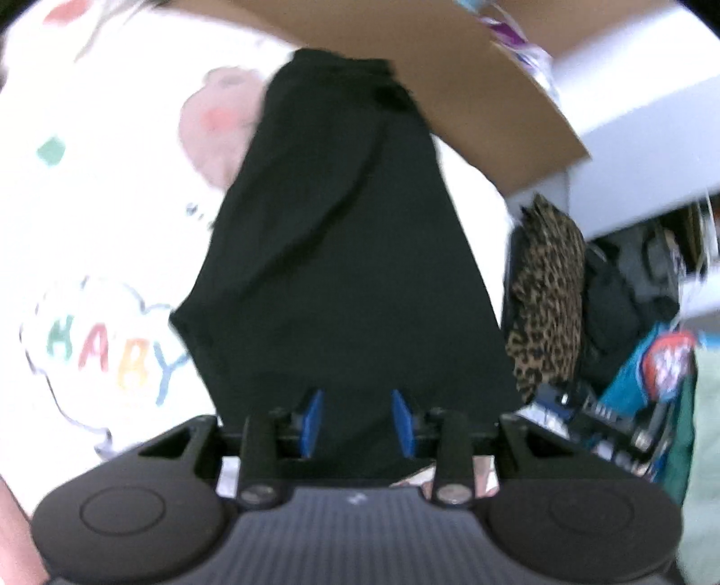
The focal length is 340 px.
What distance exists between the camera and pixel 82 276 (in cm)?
20.1

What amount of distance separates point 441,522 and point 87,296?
285mm

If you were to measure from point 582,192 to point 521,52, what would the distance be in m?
0.283

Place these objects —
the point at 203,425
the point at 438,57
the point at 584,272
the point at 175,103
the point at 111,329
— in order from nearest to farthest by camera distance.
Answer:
the point at 203,425, the point at 111,329, the point at 175,103, the point at 438,57, the point at 584,272

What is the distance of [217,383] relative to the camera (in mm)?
239

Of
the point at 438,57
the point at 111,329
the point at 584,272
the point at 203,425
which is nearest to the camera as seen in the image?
the point at 203,425

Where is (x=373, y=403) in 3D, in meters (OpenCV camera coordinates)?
(0.015, 0.095, 0.314)

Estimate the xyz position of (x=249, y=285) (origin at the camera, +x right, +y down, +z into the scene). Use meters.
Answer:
(-0.094, -0.018, 0.272)

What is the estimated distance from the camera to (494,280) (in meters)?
0.472

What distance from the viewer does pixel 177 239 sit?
0.846 feet

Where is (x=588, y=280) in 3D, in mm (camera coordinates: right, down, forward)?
(514, -59, 606)

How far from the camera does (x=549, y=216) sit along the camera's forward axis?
1.718 ft

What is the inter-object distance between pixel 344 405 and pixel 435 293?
181 mm

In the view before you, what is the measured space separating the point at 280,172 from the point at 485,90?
1.128ft

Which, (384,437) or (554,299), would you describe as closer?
(384,437)

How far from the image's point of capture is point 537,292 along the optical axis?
1.428 ft

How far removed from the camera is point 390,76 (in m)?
0.398

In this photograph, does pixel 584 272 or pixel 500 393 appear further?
pixel 584 272

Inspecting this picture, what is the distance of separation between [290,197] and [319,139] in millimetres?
93

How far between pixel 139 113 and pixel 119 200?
113 mm

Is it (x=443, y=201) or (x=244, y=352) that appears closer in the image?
(x=244, y=352)

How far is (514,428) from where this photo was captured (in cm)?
8.2

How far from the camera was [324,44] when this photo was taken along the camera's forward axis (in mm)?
432
